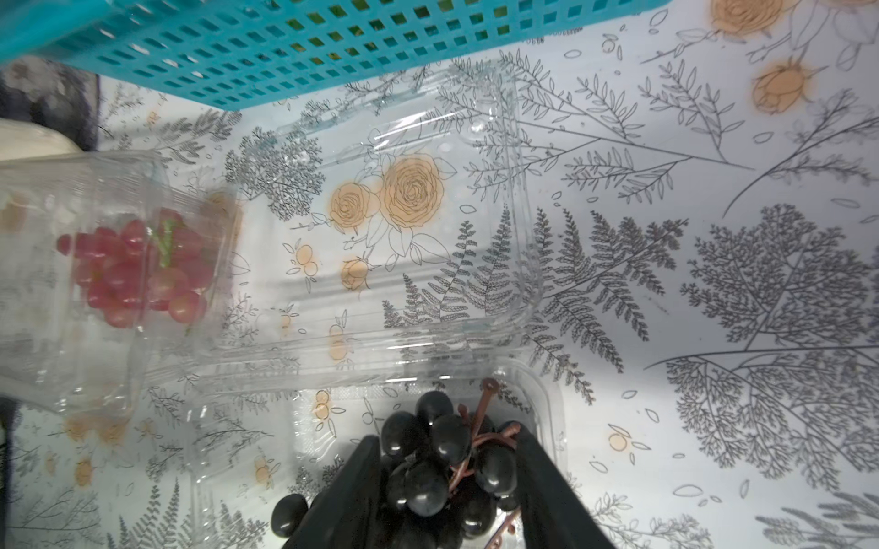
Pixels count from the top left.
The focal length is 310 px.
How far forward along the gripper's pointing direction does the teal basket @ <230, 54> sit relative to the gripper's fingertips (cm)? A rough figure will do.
13 cm.
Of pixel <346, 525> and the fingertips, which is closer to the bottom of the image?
Pixel <346, 525>.
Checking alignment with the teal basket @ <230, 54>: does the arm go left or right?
Left.
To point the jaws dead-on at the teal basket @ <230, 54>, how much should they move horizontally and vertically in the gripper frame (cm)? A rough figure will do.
11 cm to the left; 11 cm up.
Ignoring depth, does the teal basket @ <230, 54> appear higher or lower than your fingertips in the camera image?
Higher.
